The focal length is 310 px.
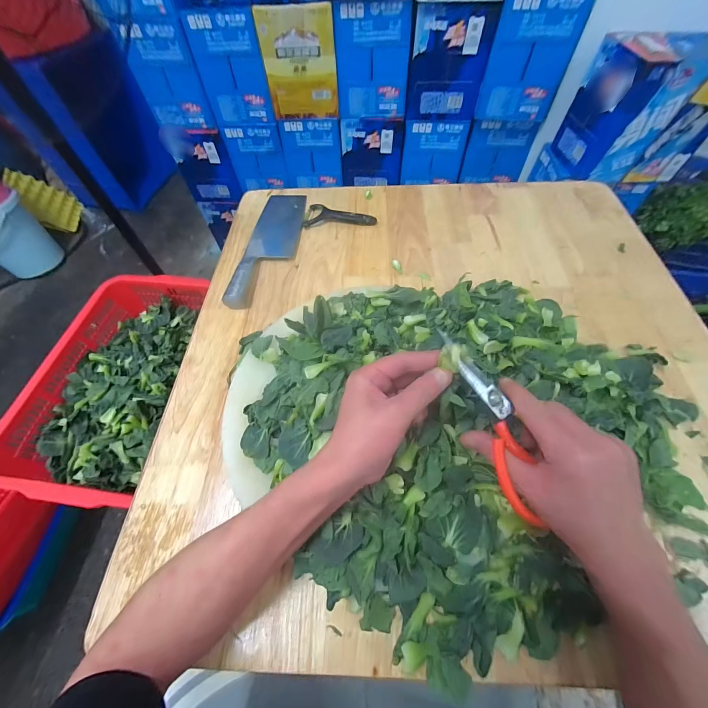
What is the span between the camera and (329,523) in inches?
11.81

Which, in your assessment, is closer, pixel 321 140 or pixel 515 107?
pixel 515 107

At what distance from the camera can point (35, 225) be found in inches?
61.85

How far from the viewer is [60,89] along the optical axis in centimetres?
136.0

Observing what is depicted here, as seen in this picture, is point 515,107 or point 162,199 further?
point 162,199

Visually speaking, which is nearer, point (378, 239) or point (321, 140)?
point (378, 239)

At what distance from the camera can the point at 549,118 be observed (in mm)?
1195

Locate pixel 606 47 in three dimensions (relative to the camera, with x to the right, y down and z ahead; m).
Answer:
(0.677, -0.822, 0.841)

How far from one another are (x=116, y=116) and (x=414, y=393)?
7.688ft

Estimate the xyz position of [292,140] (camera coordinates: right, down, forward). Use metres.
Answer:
(-0.231, -0.799, 1.175)

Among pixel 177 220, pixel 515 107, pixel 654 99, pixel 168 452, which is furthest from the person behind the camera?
pixel 177 220

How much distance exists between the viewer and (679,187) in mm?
1117

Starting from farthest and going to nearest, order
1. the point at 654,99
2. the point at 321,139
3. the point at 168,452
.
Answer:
the point at 321,139 → the point at 654,99 → the point at 168,452

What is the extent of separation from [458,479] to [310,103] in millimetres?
1259

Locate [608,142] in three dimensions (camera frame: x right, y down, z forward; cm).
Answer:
(71.3, -59.4, 88.0)

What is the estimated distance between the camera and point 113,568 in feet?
1.102

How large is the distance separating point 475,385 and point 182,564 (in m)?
0.289

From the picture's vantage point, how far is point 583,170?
0.951 m

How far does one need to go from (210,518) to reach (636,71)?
128.5 centimetres

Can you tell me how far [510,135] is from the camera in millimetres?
1106

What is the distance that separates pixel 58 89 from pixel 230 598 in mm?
2087

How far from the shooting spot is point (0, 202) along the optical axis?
137.4cm

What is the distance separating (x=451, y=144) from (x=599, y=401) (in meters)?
1.138
